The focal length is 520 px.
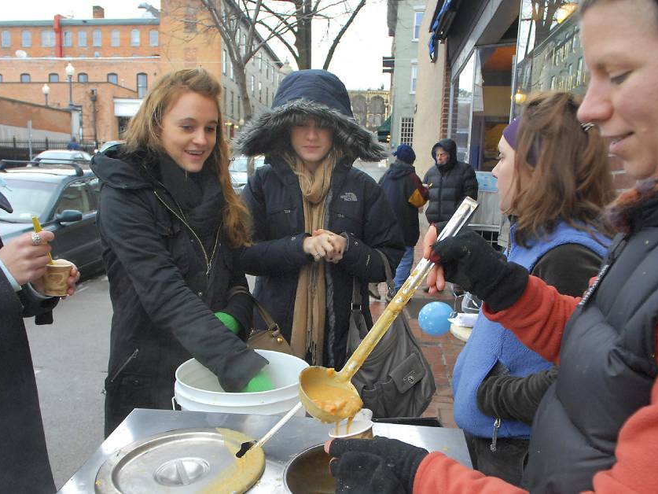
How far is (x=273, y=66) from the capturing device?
106 feet

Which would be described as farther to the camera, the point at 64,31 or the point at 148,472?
the point at 64,31

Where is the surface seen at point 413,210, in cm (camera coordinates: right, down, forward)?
(114, -50, 715)

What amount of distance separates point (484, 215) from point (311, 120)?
5.19 meters

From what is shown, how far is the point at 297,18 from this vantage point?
36.5 ft

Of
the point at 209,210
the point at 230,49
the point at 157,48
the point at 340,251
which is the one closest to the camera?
the point at 209,210

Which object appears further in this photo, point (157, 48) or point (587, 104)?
point (157, 48)

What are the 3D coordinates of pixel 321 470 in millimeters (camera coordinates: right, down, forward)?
(-17, 499, 1159)

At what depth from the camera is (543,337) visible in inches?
53.4

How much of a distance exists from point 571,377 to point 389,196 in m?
6.02

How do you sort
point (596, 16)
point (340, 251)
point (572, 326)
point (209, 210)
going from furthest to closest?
point (340, 251) > point (209, 210) > point (572, 326) > point (596, 16)

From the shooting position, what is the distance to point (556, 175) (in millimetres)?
1638

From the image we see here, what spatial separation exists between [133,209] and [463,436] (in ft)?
4.13

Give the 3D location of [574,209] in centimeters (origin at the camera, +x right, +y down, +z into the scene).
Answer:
(75, -11, 163)

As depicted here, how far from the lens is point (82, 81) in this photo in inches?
1925

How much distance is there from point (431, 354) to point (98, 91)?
41.6 m

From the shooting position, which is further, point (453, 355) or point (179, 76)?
point (453, 355)

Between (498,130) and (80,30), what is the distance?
197ft

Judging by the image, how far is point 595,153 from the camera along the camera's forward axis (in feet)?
5.40

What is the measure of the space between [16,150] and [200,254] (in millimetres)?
29800

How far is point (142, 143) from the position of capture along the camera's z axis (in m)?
1.94

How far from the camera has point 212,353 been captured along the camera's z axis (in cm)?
157

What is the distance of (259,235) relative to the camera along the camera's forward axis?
265cm
